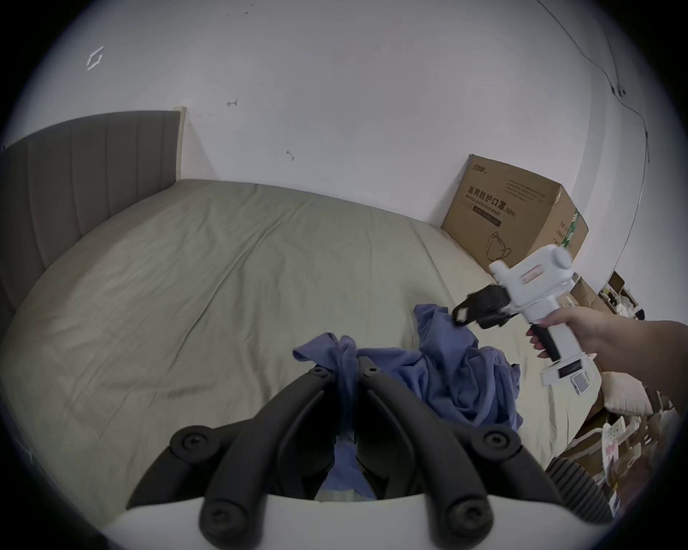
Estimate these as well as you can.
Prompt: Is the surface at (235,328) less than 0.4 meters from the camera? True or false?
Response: true

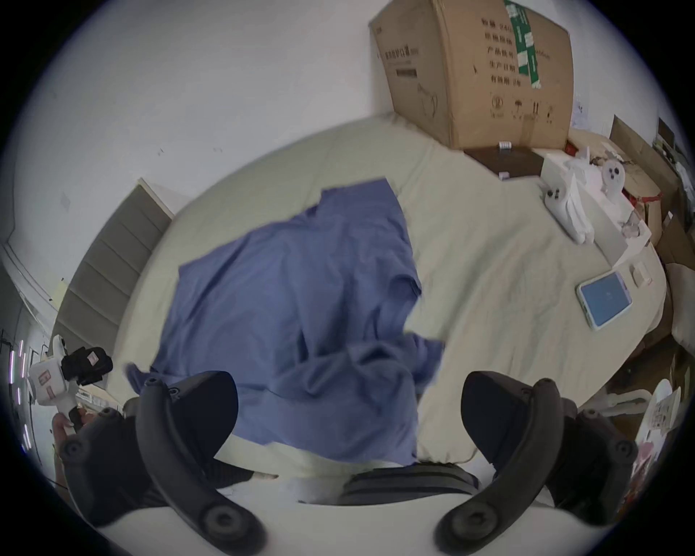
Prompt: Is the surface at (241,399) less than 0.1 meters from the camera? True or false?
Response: false

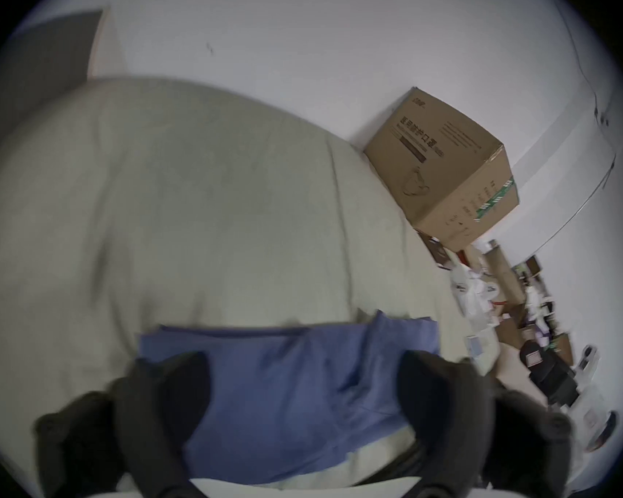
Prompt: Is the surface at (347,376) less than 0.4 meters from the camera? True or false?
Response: true

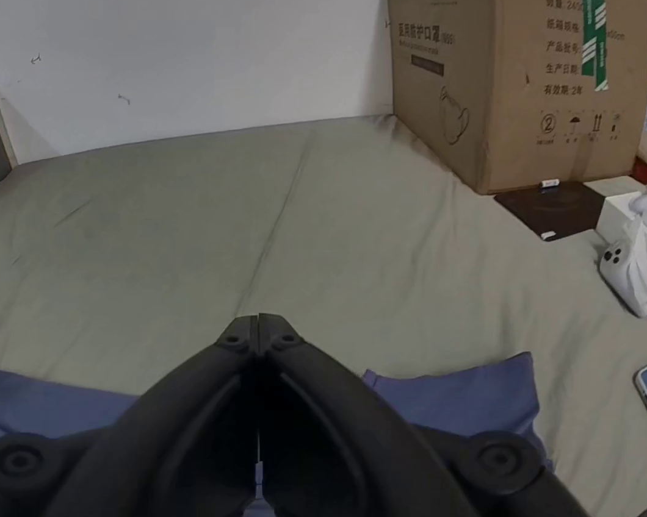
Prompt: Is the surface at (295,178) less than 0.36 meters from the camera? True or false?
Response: false

